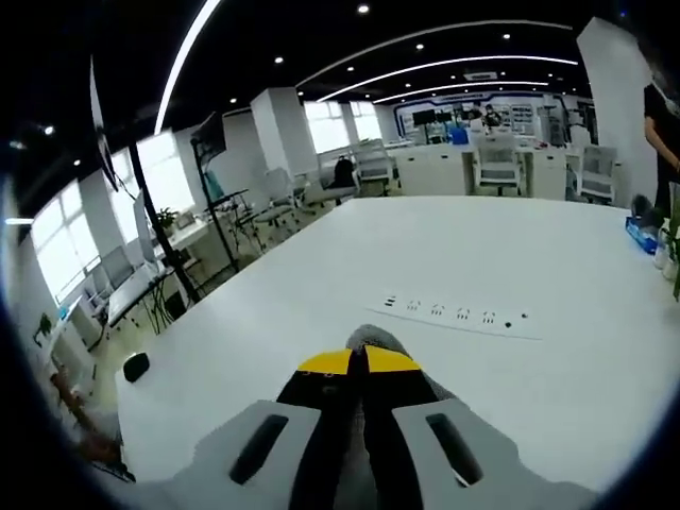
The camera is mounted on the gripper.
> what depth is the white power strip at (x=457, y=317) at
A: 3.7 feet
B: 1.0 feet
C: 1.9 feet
B
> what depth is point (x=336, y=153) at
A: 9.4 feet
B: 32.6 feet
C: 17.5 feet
A
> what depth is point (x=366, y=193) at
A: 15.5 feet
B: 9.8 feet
B
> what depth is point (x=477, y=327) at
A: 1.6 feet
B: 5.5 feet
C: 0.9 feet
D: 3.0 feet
C
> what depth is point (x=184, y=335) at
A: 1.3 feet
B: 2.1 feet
A
